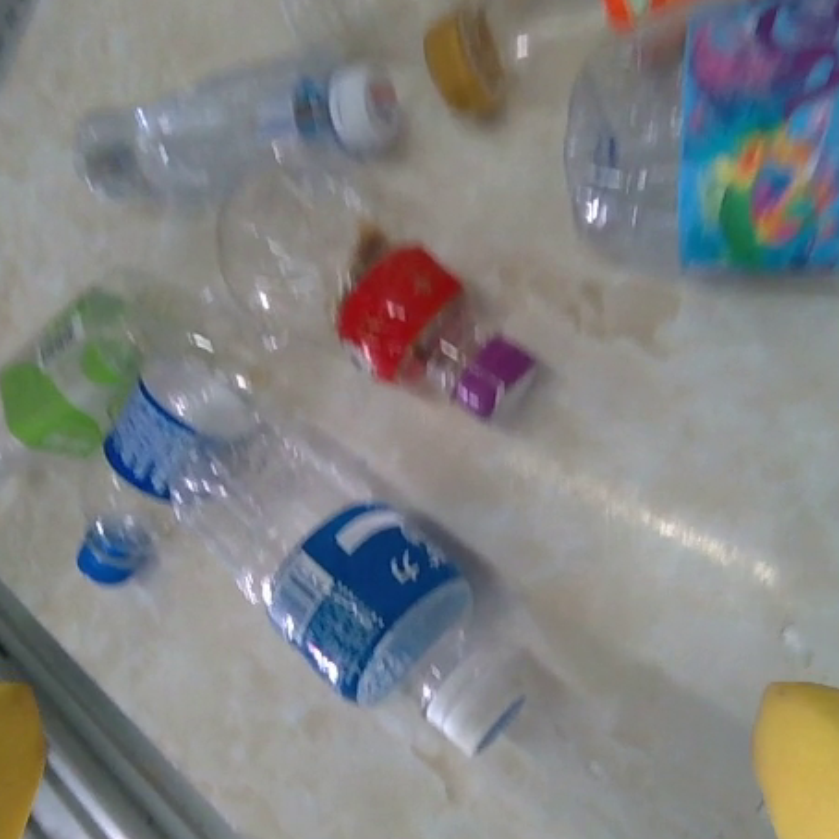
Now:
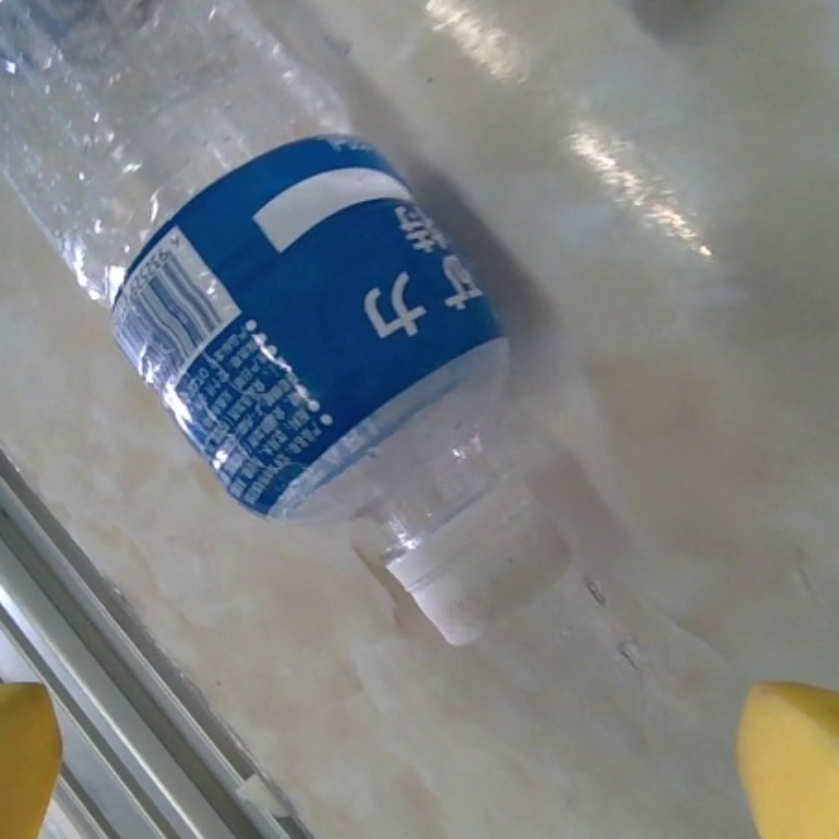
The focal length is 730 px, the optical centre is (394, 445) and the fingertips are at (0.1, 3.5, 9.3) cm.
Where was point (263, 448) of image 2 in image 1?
[352, 646]
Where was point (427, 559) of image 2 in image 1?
[444, 697]
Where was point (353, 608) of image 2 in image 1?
[420, 798]
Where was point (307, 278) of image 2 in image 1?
[363, 561]
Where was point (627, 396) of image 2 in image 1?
[545, 606]
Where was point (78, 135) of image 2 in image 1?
[248, 520]
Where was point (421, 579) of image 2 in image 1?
[443, 714]
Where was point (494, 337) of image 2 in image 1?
[456, 576]
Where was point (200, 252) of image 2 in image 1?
[312, 559]
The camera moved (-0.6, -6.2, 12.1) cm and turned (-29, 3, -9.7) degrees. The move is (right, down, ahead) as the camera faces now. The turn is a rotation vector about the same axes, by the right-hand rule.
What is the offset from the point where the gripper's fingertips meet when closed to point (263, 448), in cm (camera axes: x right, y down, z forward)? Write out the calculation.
Same point in image 1: (352, 646)
Lens distortion: small
With the camera's turn undone = (352, 646) rotated by (29, -3, 9.7) degrees = (312, 257)
Parallax in y = 257 - 448 = -191 px
Pixels from centre = 257 - 445 = -188 px
Depth = (focal length × move down - pixels from centre × move ahead) / parallax = (730 × (-6.2) - (-188) × 12.1) / (-191) = (-4526 - (-2274.8)) / (-191) = -2251.2 / (-191) = 11.8 cm
Right of the camera = (x - centre x) × depth / focal length = (263 - 394) × 11.8 / 730 = -2.1 cm
Down from the camera = (y - centre y) × depth / focal length = (448 - 445) × 11.8 / 730 = 0.0 cm
Offset = (right, down, depth) - fingertips = (-2.1, 0.0, 11.8) - (0.1, 3.5, 9.3) = (-2.2, -3.5, 2.5) cm
Would closing now pinch that exact spot? no
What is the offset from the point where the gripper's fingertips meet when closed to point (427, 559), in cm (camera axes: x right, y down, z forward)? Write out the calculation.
Same point in image 1: (444, 697)
Lens distortion: small
With the camera's turn undone = (444, 697) rotated by (29, -3, 9.7) degrees = (393, 320)
Parallax in y = 320 - 559 = -239 px
Pixels from centre = 320 - 445 = -125 px
Depth = (focal length × move down - pixels from centre × move ahead) / parallax = (730 × (-6.2) - (-125) × 12.1) / (-239) = (-4526 - (-1512.5)) / (-239) = -3013.5 / (-239) = 12.6 cm
Right of the camera = (x - centre x) × depth / focal length = (427 - 394) × 12.6 / 730 = 0.6 cm
Down from the camera = (y - centre y) × depth / focal length = (559 - 445) × 12.6 / 730 = 2.0 cm
Offset = (right, down, depth) - fingertips = (0.6, 2.0, 12.6) - (0.1, 3.5, 9.3) = (0.5, -1.5, 3.3) cm
Would closing now pinch that exact spot? no
